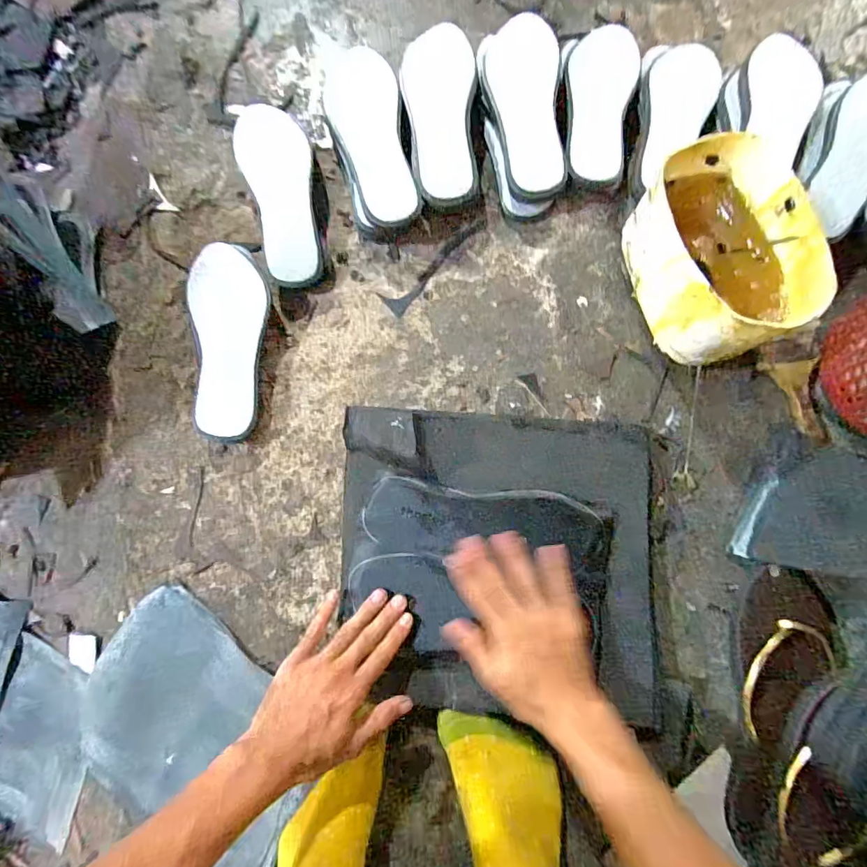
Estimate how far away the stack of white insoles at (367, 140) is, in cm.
57.1
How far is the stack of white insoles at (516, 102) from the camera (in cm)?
57.5
